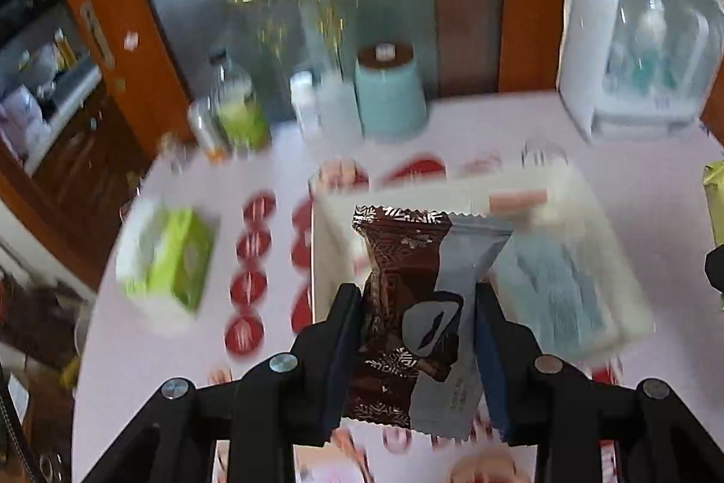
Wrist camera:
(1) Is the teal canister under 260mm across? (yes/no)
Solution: Yes.
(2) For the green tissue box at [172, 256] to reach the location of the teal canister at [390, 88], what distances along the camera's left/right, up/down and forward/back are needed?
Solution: Right: 273mm, up: 240mm and forward: 139mm.
